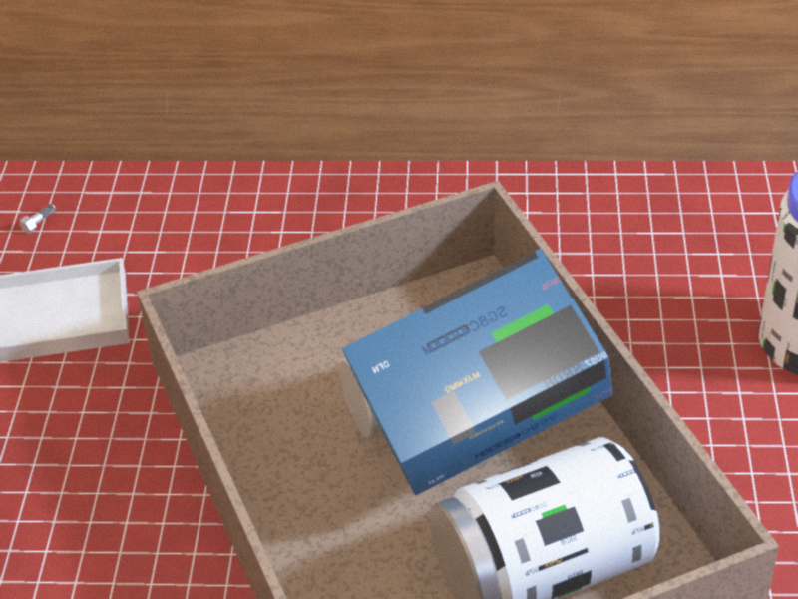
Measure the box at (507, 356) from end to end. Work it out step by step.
Real span ~ 15.2 cm
Opposite edges: (377, 423), (583, 317)
Apparent span = sqrt((583 - 377)**2 + (423 - 317)**2) = 232 px
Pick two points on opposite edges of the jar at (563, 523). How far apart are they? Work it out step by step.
Real span ~ 14.7 cm
Opposite edges: (441, 568), (650, 492)
Apparent span = sqrt((650 - 441)**2 + (568 - 492)**2) = 222 px
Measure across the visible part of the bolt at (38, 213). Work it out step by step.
Real span ~ 3.5 cm
Opposite edges: (22, 229), (50, 203)
Apparent span = sqrt((50 - 22)**2 + (229 - 203)**2) = 38 px
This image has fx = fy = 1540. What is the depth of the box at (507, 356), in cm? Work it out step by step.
Distance from the camera = focal length * real span / apparent span = 1540 * 15.2 / 232 = 100.9 cm
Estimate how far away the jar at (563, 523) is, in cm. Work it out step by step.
Distance from the camera = focal length * real span / apparent span = 1540 * 14.7 / 222 = 102.0 cm
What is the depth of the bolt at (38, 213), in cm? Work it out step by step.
Distance from the camera = focal length * real span / apparent span = 1540 * 3.5 / 38 = 141.8 cm
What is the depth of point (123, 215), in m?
1.33
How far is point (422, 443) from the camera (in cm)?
99.2
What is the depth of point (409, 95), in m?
1.44
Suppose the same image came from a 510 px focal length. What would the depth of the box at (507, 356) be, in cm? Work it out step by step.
Distance from the camera = focal length * real span / apparent span = 510 * 15.2 / 232 = 33.4 cm
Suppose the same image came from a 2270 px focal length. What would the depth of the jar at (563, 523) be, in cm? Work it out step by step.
Distance from the camera = focal length * real span / apparent span = 2270 * 14.7 / 222 = 150.3 cm
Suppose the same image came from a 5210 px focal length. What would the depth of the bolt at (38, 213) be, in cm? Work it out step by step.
Distance from the camera = focal length * real span / apparent span = 5210 * 3.5 / 38 = 479.9 cm
